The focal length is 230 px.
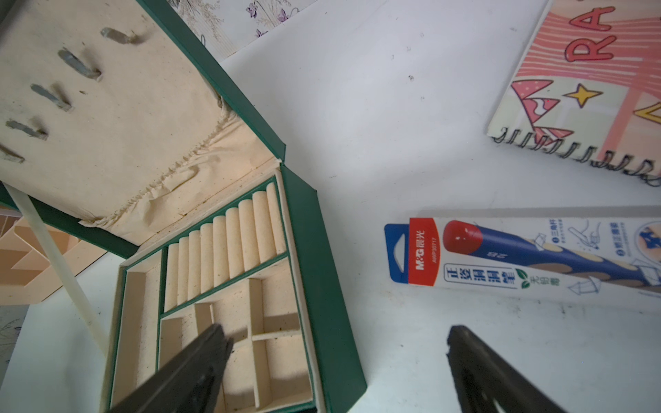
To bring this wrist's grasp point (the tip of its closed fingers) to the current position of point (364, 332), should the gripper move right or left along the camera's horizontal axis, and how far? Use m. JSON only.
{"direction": "right", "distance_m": 0.025}

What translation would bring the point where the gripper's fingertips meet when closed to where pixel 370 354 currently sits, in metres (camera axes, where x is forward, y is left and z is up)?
(0.085, -0.029, -0.058)

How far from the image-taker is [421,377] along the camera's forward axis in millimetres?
162

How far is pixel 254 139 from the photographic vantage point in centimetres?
20.0

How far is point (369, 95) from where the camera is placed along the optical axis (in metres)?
0.258

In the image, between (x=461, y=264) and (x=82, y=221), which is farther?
(x=82, y=221)

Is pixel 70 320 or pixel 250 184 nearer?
pixel 250 184

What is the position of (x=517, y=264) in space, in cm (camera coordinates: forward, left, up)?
(14.7, -11.7, -3.5)

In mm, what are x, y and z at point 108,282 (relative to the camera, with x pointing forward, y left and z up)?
(380, 369, -119)

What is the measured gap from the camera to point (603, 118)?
15.4 centimetres

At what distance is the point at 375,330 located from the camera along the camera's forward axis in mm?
183

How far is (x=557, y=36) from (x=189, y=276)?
363 millimetres

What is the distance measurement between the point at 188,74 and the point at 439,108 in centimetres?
21.1

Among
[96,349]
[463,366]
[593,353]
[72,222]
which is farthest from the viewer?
[96,349]

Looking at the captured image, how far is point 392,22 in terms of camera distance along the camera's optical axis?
276 mm

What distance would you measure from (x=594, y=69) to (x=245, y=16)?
472 mm

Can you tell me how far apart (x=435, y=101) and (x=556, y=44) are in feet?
0.300

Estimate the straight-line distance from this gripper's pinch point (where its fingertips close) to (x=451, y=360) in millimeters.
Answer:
46

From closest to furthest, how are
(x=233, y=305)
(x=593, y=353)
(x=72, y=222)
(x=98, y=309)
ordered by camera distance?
(x=593, y=353) < (x=233, y=305) < (x=72, y=222) < (x=98, y=309)

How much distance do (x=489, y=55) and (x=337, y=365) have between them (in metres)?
0.272

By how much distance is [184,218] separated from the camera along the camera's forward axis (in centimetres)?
24.9

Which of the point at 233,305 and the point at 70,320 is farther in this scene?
the point at 70,320

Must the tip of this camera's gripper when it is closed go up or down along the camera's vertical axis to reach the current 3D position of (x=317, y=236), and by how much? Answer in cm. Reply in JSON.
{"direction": "up", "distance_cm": 2.4}

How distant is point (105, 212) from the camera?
0.808 feet

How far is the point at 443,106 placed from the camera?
8.50 inches

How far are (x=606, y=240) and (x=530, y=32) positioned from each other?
0.173m

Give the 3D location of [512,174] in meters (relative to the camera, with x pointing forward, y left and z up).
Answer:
(0.174, -0.136, 0.021)
